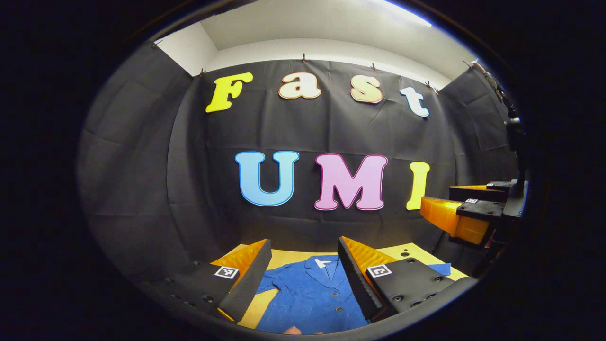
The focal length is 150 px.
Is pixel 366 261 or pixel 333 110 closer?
pixel 366 261

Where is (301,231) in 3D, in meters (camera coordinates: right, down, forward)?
(-0.005, 0.342, 0.748)

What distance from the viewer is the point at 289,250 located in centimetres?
76.2

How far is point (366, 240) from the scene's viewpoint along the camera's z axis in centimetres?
73.7

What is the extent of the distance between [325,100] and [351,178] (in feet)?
1.531

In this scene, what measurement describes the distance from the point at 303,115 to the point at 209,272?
0.753 meters

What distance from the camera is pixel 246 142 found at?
0.721 m

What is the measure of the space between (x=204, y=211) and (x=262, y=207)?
384mm

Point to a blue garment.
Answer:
(307,293)

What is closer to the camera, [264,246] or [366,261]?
[366,261]

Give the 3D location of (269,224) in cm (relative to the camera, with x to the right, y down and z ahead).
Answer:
(-17.6, 29.9, 75.2)

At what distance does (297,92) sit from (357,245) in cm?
80.2

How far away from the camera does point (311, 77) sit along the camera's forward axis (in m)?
0.677

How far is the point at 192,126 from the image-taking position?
69.7 centimetres

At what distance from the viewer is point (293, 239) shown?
75.3 centimetres

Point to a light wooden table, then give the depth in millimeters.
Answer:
[289,258], 678 millimeters

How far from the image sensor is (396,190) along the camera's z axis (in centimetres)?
69.3

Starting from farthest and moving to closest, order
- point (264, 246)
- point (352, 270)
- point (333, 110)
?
point (333, 110)
point (264, 246)
point (352, 270)

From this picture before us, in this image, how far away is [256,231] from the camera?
76.3cm
